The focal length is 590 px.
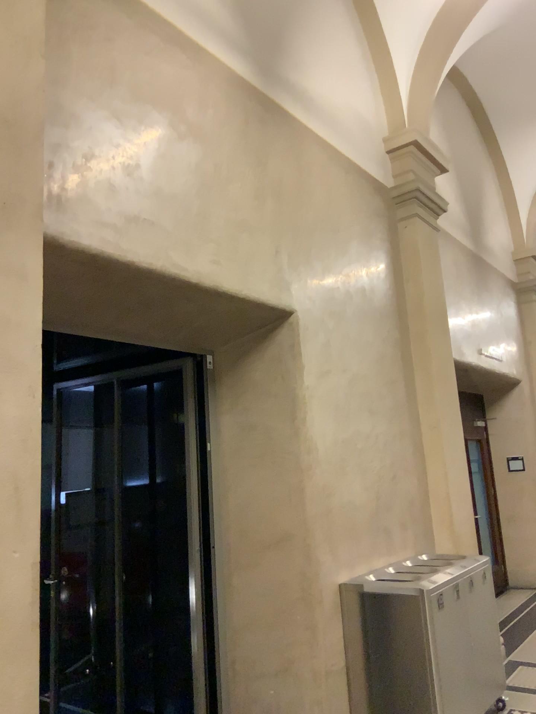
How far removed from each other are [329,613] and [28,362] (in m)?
2.39

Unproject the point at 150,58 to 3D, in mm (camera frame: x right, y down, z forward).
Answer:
(-615, -1543, 3135)

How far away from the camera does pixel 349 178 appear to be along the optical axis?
4.92m

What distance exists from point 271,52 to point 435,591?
374 cm

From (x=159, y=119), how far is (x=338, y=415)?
2.19 meters

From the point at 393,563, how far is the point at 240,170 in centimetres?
293

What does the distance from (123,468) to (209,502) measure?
30.4 inches

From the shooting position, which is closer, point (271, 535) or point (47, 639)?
point (271, 535)

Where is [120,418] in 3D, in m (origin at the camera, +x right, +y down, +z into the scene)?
(-1.06, 0.50, 4.27)

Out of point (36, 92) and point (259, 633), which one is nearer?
point (36, 92)

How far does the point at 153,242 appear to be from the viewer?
9.62 feet

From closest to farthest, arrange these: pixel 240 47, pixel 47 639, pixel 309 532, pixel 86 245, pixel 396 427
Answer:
pixel 86 245, pixel 309 532, pixel 240 47, pixel 47 639, pixel 396 427

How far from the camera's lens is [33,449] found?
2.01 meters

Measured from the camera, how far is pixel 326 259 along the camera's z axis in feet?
14.2

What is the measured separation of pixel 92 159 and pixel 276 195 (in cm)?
152

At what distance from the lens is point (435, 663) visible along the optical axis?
133 inches

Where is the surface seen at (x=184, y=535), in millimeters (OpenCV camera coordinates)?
(-534, 1205, 3824)

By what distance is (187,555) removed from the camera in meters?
3.78

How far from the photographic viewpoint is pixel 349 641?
3.49m

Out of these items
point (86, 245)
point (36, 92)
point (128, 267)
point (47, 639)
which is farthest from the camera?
point (47, 639)

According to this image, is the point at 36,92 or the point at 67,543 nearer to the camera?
the point at 36,92

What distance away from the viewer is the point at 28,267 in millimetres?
2123

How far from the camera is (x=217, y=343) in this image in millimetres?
3900
